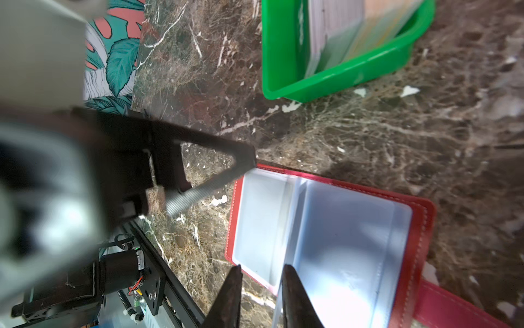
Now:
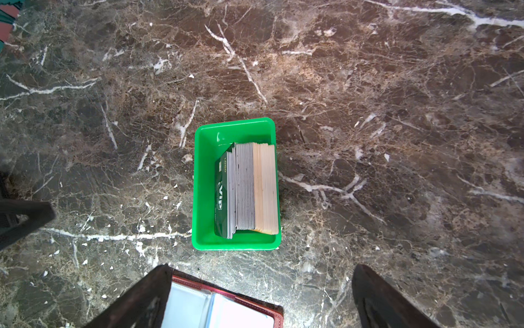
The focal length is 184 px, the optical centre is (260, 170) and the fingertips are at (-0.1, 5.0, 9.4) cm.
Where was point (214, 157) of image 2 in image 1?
out of view
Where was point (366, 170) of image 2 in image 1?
out of view
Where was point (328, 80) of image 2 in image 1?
out of view
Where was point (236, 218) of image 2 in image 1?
[327, 19]
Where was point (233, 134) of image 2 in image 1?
out of view
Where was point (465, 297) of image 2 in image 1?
out of view
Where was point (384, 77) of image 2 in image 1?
out of view
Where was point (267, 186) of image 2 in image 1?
out of view
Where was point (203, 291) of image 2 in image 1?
[287, 175]
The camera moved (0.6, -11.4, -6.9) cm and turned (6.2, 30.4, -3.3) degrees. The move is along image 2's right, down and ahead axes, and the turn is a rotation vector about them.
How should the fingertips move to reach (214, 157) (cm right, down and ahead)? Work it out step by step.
Same point in image 1: out of view, so can't triangulate
Depth ~ 23.9 cm
Right of the camera ~ -6.0 cm
Down from the camera ~ -1.5 cm
Offset = (right, down, depth) - fingertips = (-6.0, -1.5, 23.9) - (-0.1, 5.0, 9.4) = (-5.9, -6.5, 14.5) cm
Between the fingers? no
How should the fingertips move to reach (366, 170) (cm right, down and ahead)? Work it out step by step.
Same point in image 1: out of view, so can't triangulate
Depth ~ 21.6 cm
Right of the camera = (x - centre x) * depth / focal length = (366 - 260) * 21.6 / 184 = 12.4 cm
Down from the camera = (y - centre y) * depth / focal length = (170 - 170) * 21.6 / 184 = 0.0 cm
Offset = (right, down, depth) - fingertips = (12.4, 0.0, 21.6) - (-0.1, 5.0, 9.4) = (12.5, -5.0, 12.2) cm
Between the fingers? no
